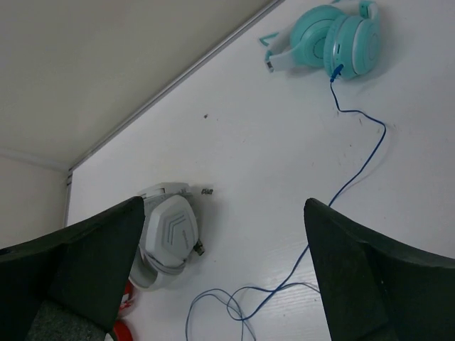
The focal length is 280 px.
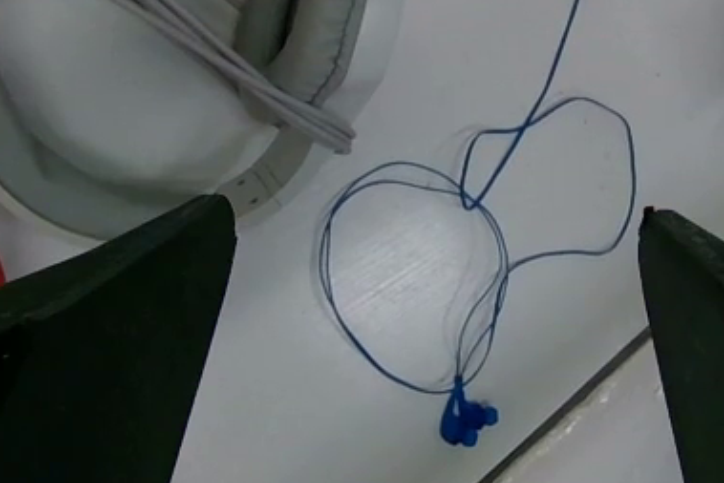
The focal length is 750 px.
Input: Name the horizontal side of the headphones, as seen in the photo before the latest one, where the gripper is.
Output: left
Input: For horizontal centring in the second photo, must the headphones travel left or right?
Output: right
